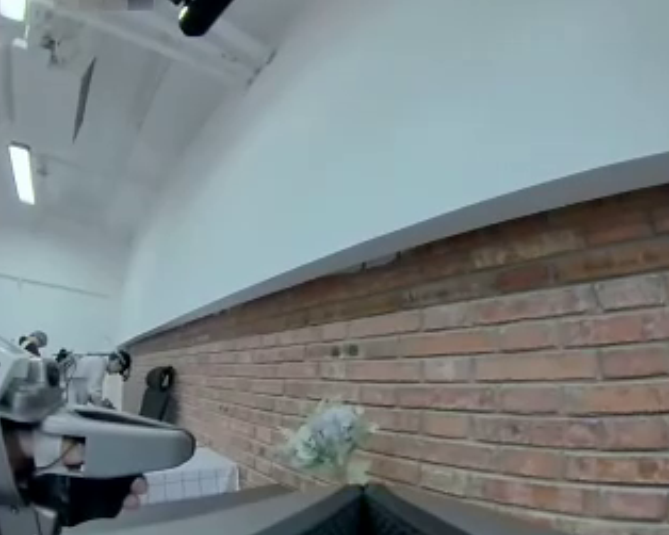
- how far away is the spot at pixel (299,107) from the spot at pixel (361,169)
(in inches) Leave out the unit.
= 22.4
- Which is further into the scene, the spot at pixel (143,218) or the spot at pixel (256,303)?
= spot at pixel (143,218)
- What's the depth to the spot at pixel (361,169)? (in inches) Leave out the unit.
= 31.3
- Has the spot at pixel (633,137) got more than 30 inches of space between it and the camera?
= no
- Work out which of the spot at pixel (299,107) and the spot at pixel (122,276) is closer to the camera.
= spot at pixel (299,107)
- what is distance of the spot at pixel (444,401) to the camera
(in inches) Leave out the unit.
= 23.5
